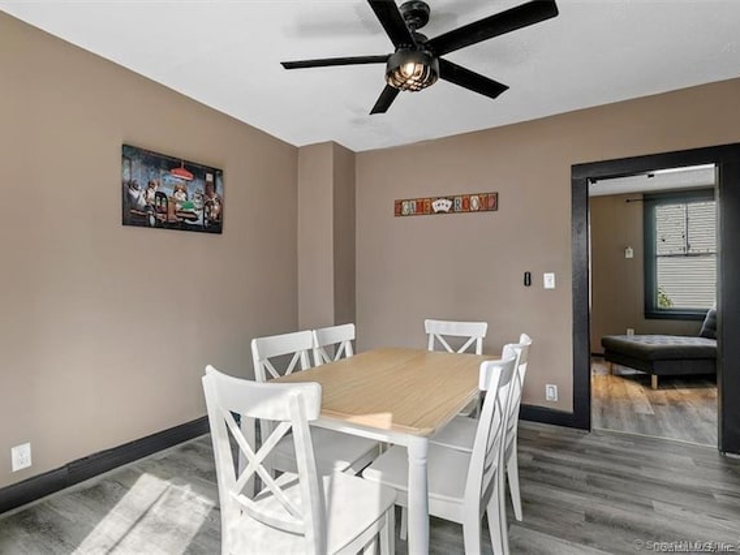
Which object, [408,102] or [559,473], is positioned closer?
[559,473]

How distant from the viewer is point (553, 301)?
3.35m

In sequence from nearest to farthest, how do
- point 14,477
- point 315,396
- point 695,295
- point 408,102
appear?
point 315,396 < point 14,477 < point 408,102 < point 695,295

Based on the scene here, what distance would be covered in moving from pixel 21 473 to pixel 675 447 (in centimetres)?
397

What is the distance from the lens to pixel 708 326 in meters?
5.16

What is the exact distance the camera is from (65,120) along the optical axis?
7.35ft

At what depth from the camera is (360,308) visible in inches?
165

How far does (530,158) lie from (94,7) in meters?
3.06

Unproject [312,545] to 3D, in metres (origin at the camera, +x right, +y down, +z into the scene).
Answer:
(-0.16, 0.72, 1.11)

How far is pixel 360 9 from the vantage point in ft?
6.56

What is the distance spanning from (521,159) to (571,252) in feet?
2.82

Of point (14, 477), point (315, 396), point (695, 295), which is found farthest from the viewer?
point (695, 295)

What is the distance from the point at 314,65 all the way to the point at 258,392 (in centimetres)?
149

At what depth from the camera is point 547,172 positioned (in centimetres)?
338

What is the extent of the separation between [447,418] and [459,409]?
4.5 inches

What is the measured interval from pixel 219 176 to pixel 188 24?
1.22m

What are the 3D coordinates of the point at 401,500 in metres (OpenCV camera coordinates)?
(0.11, 0.82, 1.52)

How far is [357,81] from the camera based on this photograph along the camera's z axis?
2.72m

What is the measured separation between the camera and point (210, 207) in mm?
3077

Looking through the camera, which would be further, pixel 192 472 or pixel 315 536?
pixel 192 472

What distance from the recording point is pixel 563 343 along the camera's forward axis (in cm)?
331

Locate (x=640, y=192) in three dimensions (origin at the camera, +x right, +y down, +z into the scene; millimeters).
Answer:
(3781, -1196, 5966)

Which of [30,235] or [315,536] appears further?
[30,235]
